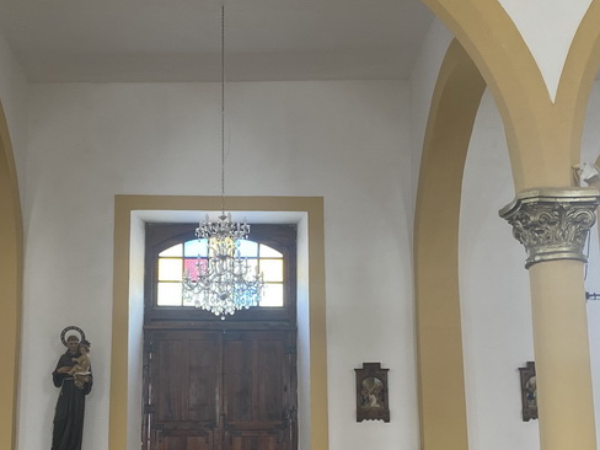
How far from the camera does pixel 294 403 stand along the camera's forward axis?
921cm

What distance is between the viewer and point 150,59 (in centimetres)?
905

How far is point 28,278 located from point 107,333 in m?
0.98

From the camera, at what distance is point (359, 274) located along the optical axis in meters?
9.06

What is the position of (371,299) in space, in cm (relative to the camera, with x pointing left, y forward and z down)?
(-72, 900, 75)

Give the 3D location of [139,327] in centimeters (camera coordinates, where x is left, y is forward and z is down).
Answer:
(167, 923, 107)

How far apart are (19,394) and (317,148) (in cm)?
390

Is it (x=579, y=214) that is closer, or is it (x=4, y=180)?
(x=579, y=214)

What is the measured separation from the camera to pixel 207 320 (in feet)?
30.9

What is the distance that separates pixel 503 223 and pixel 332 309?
1.95 meters

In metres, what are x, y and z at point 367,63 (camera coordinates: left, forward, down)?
(-0.67, 9.26, -1.62)

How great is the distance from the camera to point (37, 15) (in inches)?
323

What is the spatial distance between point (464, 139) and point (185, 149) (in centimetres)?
285

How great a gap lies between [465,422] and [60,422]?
3831 mm

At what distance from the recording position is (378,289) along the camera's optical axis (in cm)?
903

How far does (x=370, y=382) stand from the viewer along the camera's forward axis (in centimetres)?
868

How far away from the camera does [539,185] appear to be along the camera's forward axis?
5537 mm

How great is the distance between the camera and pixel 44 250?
8953 mm

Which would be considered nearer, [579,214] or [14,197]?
[579,214]

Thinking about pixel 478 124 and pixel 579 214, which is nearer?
pixel 579 214

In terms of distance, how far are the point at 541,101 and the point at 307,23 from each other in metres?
3.41
